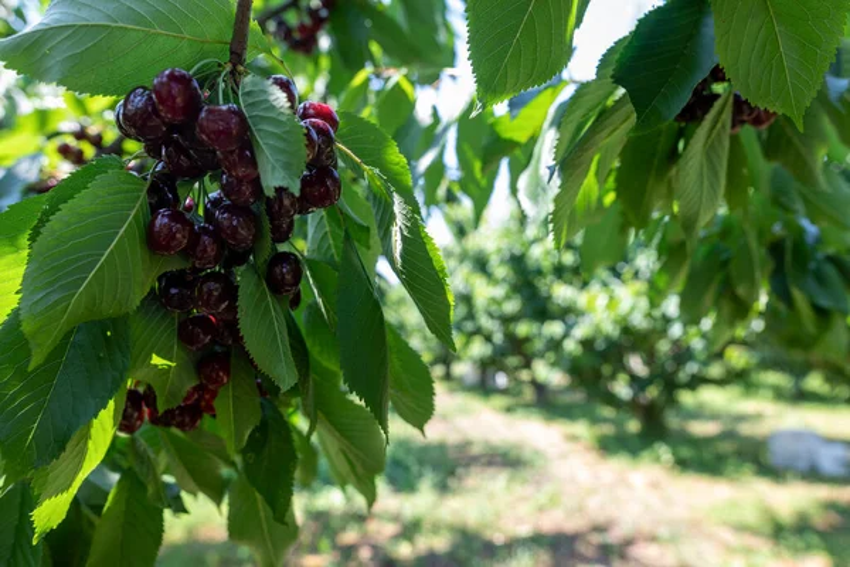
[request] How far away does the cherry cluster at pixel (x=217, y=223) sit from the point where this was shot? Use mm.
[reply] 409 mm
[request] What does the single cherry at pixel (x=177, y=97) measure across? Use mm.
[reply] 24 mm
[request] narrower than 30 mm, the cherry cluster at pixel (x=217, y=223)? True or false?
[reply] false
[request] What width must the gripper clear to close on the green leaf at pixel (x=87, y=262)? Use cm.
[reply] 5.1 cm
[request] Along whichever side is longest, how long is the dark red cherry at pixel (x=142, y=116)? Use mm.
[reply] 24 mm
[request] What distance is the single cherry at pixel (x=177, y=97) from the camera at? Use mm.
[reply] 391 mm
